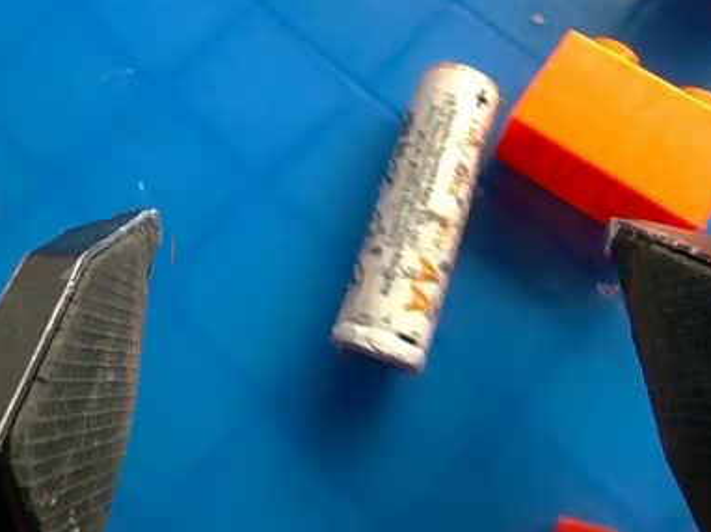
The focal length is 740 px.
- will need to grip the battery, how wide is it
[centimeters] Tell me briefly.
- It's about 1.3 cm across.
